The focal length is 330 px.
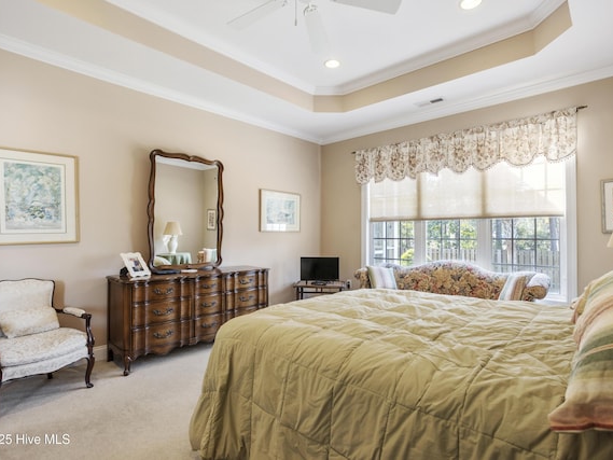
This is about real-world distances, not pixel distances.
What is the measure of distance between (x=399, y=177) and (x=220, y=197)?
2.44 meters

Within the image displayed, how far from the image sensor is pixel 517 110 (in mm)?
3676

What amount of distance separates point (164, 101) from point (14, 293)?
2.36 metres

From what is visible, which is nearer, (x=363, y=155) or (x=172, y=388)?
(x=172, y=388)

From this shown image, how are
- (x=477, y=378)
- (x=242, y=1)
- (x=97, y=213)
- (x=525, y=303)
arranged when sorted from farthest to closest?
(x=97, y=213) → (x=242, y=1) → (x=525, y=303) → (x=477, y=378)

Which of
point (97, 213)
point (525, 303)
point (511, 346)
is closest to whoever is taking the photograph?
point (511, 346)

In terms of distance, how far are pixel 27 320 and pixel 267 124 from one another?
3.51 m

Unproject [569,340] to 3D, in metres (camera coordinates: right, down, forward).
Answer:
(1.14, 0.48, 1.40)

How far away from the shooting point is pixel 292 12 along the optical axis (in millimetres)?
2863

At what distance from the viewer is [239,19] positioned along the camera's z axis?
251cm

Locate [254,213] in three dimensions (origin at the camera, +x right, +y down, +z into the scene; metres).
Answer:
(-0.72, -0.23, 4.71)

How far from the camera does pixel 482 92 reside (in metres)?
3.75

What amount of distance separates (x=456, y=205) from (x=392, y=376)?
3.48m

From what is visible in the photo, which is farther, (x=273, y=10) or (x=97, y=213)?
(x=97, y=213)

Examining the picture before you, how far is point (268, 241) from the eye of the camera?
489cm

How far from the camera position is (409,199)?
181 inches

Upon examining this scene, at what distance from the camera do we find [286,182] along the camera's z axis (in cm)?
512

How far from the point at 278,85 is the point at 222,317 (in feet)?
9.15

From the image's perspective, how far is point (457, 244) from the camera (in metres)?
4.21

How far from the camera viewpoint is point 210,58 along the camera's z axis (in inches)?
132

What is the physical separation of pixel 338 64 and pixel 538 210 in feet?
8.96

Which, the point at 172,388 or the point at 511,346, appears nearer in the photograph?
the point at 511,346

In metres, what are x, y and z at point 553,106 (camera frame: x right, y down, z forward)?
(2.62, -1.32, 3.44)
